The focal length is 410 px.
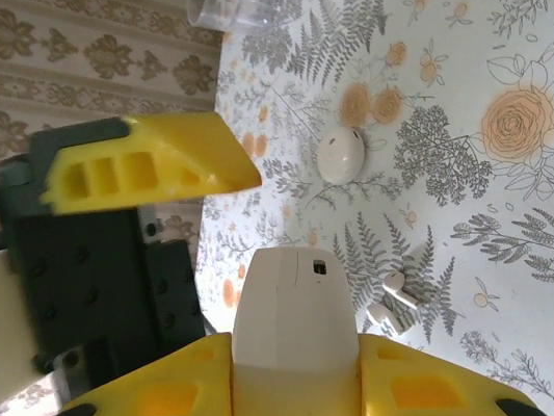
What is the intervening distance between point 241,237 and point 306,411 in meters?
0.466

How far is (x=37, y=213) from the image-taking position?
13.8 cm

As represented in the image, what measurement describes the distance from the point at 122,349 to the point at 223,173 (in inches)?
3.84

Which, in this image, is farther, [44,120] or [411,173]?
[44,120]

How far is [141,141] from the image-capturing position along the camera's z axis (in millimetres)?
111

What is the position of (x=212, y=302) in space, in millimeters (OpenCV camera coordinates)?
(-97, 142, 619)

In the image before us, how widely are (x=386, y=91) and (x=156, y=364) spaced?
0.945 ft

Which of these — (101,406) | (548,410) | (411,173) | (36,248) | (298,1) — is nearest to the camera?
(101,406)

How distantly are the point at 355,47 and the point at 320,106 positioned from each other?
2.58 inches

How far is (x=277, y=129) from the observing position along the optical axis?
468mm

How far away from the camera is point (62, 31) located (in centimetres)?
60.9

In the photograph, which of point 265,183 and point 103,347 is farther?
point 265,183

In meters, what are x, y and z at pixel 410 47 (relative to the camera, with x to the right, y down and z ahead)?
(0.099, -0.119, 0.295)

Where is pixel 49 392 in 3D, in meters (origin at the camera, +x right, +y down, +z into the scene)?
(-0.369, 0.299, 0.668)

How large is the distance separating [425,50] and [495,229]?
13.6cm

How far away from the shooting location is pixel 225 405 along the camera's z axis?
0.216 ft

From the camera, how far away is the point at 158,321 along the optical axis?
0.173 meters

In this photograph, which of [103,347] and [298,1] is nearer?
[103,347]

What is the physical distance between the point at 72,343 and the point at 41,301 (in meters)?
0.020

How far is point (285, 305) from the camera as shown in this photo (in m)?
0.085

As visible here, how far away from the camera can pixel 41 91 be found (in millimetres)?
612

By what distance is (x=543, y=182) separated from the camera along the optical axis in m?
0.209

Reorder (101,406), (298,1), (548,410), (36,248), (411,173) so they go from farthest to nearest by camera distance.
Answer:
(298,1)
(411,173)
(548,410)
(36,248)
(101,406)
